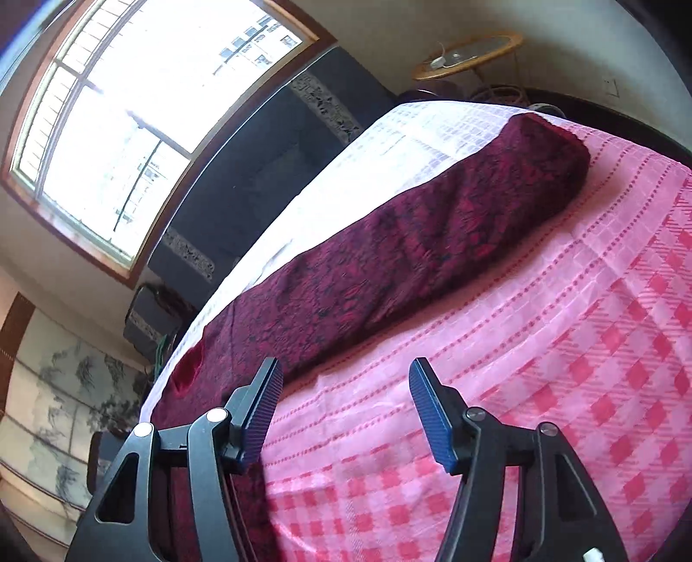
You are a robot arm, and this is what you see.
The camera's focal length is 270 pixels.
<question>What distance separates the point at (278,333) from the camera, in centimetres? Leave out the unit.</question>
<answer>28.4</answer>
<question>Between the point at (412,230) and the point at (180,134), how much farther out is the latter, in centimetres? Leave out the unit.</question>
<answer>92.9</answer>
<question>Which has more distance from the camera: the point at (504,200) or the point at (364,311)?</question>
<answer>point at (364,311)</answer>
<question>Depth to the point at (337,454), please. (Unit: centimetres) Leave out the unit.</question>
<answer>17.3</answer>
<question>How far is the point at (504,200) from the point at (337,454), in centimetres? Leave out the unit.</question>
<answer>23.3</answer>
